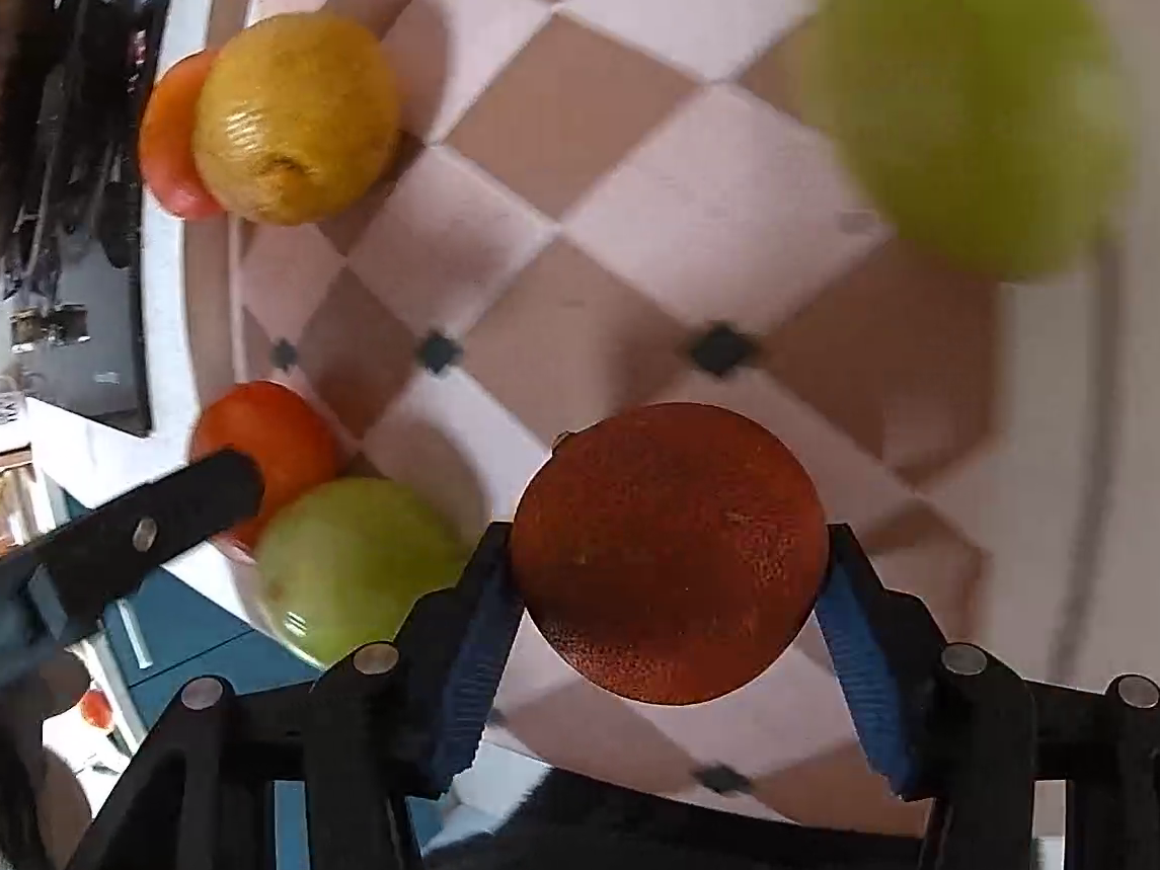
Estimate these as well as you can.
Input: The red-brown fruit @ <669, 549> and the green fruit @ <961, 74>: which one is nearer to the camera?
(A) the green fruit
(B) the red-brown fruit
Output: (A) the green fruit
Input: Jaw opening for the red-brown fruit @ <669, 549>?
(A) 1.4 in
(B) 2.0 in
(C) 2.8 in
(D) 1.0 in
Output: (B) 2.0 in
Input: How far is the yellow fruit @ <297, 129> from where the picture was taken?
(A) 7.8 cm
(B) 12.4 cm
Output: (B) 12.4 cm
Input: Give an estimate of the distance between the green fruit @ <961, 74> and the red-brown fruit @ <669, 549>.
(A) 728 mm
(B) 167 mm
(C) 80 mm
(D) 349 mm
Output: (C) 80 mm
